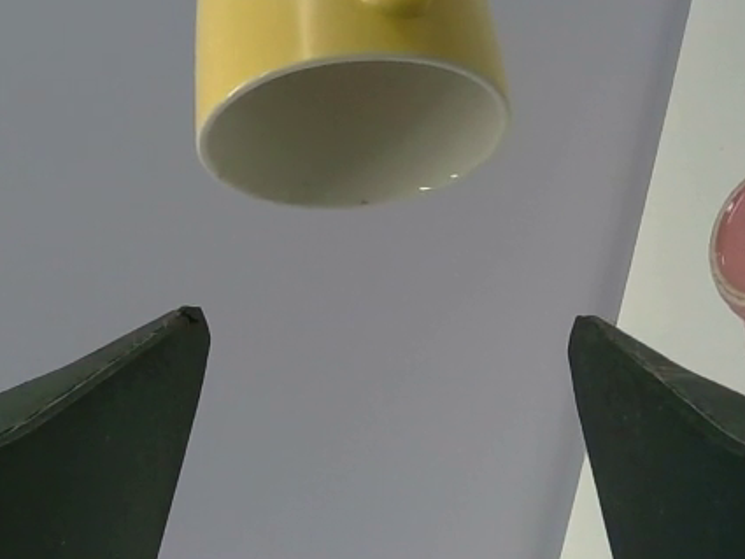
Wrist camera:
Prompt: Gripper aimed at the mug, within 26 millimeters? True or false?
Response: false

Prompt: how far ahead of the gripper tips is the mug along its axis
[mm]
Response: around 46 millimeters

